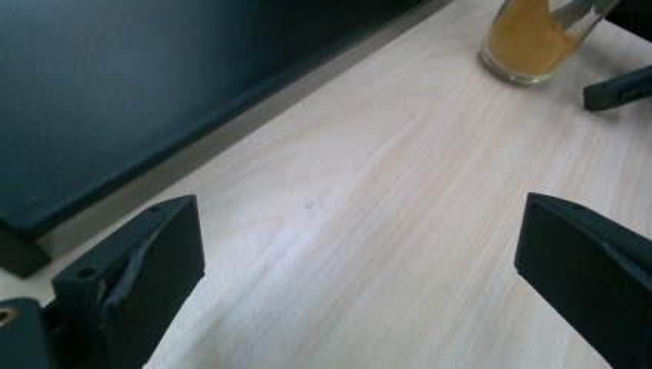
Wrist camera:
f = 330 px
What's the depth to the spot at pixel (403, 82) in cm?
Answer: 25.8 cm
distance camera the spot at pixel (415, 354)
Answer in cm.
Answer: 14.6 cm
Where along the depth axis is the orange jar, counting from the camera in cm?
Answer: 25.3 cm
